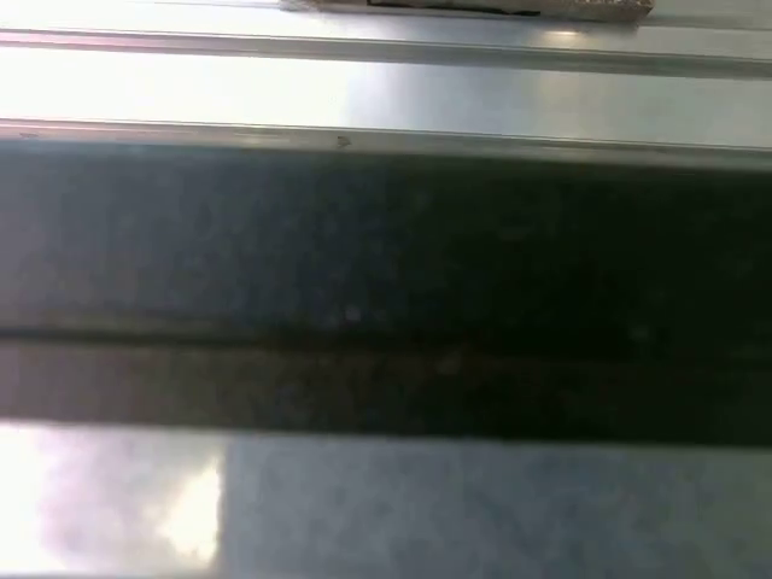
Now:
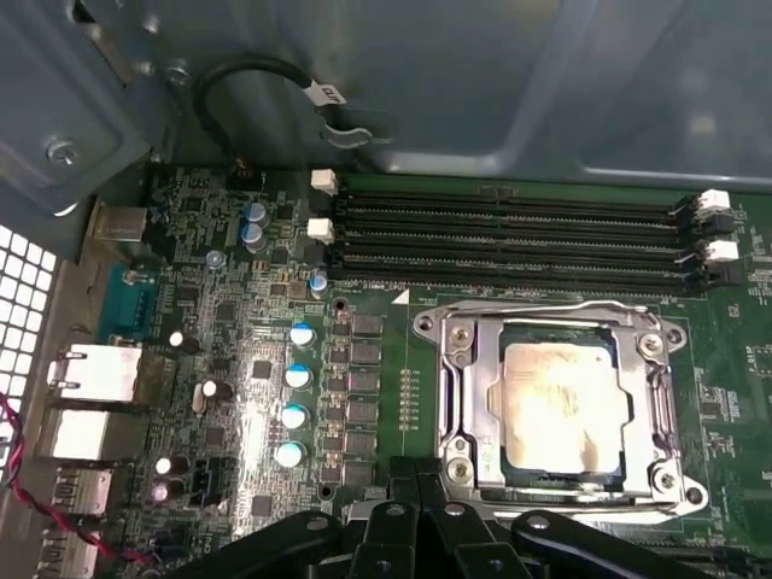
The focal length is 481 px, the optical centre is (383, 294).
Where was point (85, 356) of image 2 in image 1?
out of view
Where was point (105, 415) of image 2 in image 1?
out of view
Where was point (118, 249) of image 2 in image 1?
out of view
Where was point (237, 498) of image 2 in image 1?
out of view
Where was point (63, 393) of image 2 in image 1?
out of view
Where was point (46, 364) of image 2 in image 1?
out of view
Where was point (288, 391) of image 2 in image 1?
out of view
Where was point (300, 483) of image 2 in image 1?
out of view
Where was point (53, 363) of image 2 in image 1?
out of view
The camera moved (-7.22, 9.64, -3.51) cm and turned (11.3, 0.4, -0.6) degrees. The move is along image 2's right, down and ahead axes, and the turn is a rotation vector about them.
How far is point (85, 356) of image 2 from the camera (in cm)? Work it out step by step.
Match in image 1: out of view, so can't triangulate
Depth ≈ 14.4 cm
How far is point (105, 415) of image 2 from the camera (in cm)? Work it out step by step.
Match in image 1: out of view, so can't triangulate
Depth ≈ 14.2 cm
